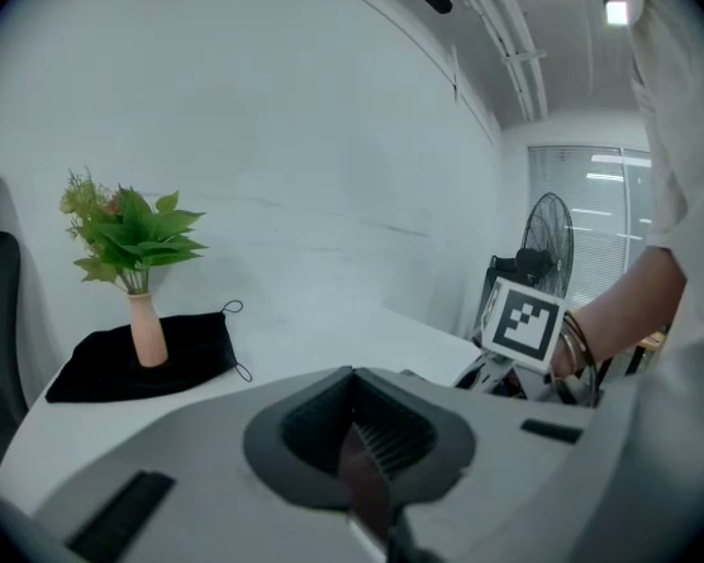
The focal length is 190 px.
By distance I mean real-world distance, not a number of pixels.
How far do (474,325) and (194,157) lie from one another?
87.12 inches

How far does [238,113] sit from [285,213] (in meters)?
0.280

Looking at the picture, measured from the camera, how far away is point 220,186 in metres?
0.355

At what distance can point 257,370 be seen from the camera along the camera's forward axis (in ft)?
1.003

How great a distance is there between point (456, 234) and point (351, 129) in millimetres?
863

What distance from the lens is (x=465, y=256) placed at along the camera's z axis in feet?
3.913

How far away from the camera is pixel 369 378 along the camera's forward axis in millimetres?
92

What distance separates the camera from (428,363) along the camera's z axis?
378 mm

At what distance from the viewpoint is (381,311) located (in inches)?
27.12

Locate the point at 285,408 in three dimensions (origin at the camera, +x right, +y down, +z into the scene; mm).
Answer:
(-25, 48, 64)

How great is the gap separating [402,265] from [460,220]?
2.033ft

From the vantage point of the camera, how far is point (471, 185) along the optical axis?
109.4 cm

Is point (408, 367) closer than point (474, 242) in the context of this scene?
Yes

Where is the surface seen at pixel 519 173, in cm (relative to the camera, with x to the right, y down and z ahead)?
(184.3, -117.2, 149.5)

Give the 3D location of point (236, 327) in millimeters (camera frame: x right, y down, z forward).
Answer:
(-292, 117, 438)

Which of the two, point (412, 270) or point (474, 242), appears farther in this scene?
point (474, 242)

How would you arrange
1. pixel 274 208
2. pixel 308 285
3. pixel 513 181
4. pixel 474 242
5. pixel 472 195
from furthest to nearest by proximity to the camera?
pixel 513 181 > pixel 474 242 > pixel 472 195 > pixel 308 285 > pixel 274 208

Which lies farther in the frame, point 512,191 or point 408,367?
point 512,191

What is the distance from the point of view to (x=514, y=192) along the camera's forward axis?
157.6 cm

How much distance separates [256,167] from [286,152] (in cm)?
9.1

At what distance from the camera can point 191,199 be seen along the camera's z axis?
0.325m

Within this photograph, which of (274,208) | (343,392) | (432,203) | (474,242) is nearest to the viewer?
(343,392)

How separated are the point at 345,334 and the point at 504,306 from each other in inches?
15.49
